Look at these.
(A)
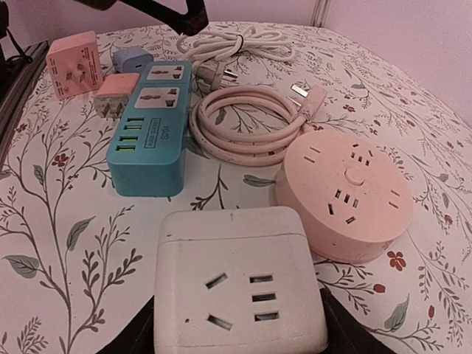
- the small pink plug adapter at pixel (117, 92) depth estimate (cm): 20.1
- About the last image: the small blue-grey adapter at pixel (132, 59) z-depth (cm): 25.9
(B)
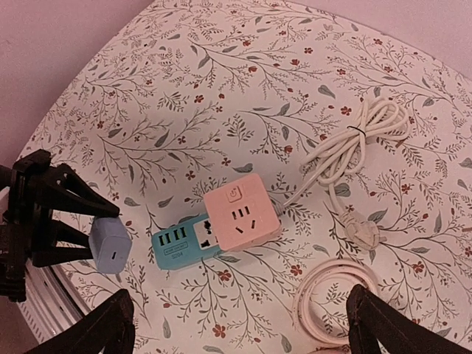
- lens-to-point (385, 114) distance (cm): 32.8
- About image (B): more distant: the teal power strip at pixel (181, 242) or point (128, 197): point (128, 197)
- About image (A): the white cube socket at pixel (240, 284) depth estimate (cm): 7.3
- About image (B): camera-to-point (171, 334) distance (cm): 28.0
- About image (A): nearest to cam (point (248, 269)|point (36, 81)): point (248, 269)
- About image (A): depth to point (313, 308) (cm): 6.9
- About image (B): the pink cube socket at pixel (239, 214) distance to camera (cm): 22.8
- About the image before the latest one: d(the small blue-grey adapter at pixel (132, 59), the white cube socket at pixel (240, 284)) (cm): 28.2
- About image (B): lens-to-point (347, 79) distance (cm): 36.3
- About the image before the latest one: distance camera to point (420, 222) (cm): 17.2
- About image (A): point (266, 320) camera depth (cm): 6.6
